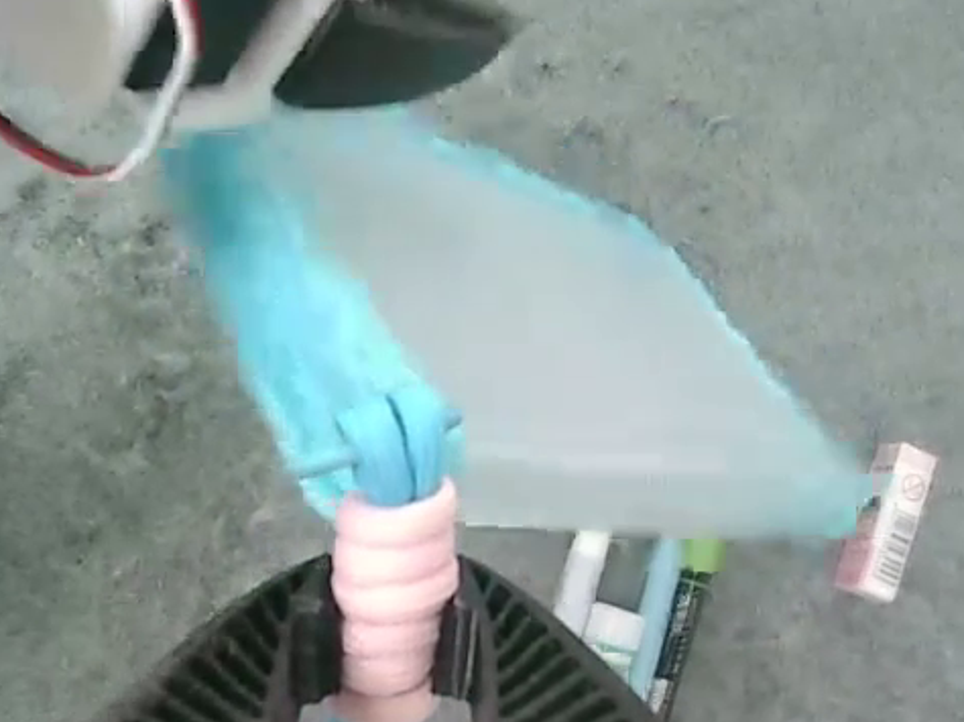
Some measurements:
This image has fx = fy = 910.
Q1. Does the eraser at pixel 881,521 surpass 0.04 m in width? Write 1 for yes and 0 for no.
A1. 0

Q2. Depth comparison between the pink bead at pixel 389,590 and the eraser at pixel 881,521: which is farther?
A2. The eraser.

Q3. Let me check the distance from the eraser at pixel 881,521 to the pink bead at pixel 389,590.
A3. 29.8 cm.

